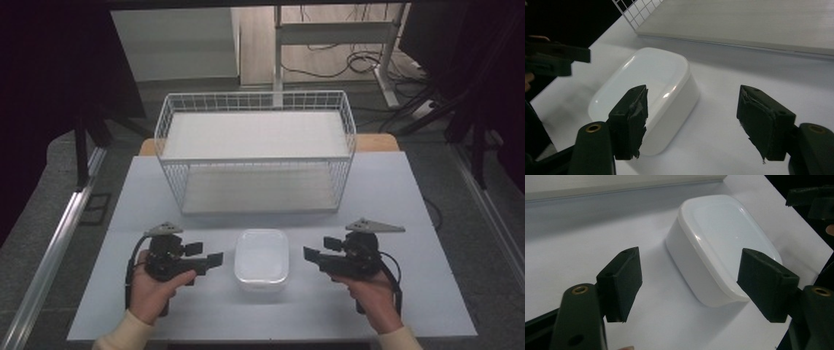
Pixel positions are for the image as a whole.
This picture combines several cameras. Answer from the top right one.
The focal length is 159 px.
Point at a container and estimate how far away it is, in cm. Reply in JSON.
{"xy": [661, 109], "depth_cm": 16.4}
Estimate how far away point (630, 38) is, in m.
0.409
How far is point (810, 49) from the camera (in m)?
0.191
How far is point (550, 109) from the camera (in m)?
0.356
